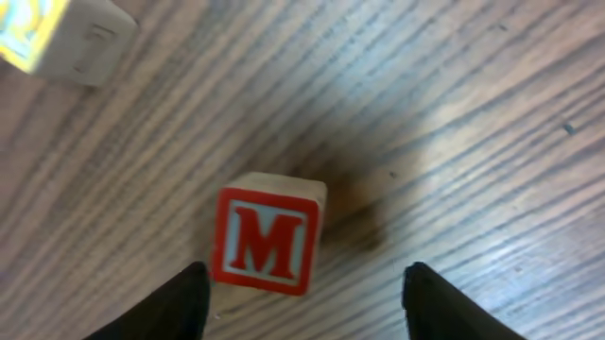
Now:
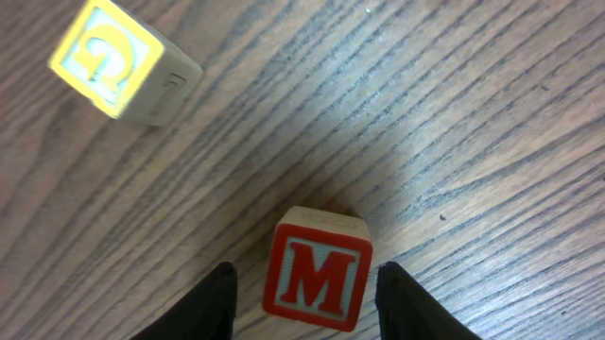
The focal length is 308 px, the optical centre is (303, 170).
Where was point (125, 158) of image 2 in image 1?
[66, 121]
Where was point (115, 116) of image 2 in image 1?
[28, 70]
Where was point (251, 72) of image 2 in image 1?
[188, 23]
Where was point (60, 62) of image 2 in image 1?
out of view
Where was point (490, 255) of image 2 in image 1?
[443, 212]
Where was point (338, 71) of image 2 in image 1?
[279, 18]
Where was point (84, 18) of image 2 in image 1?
out of view
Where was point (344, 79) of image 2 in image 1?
[286, 27]
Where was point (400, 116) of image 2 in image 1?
[346, 66]
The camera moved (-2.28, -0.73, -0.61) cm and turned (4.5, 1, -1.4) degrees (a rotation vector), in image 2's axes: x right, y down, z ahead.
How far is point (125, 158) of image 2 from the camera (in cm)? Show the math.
Same point in image 1: (66, 121)
Lens distortion: small
Without the rotation = (66, 121) rotated by (-4.5, -1, 1.4) degrees = (61, 139)
Disparity in x = 61 - 125 = -64 px
Pixels from centre = 61 - 303 = -242 px
Depth = (focal length × move right - pixels from centre × move ahead) / disparity = (308 × (-2.28) - (-242) × (-0.61)) / (-64) = (-702.24 - 147.62) / (-64) = -849.86 / (-64) = 13.3 cm
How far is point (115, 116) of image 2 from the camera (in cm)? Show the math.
Same point in image 1: (28, 70)
Lens distortion: small
Without the rotation = (28, 70) rotated by (-4.5, -1, 1.4) degrees = (27, 88)
Disparity in x = 27 - 115 = -88 px
Pixels from centre = 27 - 303 = -276 px
Depth = (focal length × move right - pixels from centre × move ahead) / disparity = (308 × (-2.28) - (-276) × (-0.61)) / (-88) = (-702.24 - 168.36) / (-88) = -870.6 / (-88) = 9.9 cm
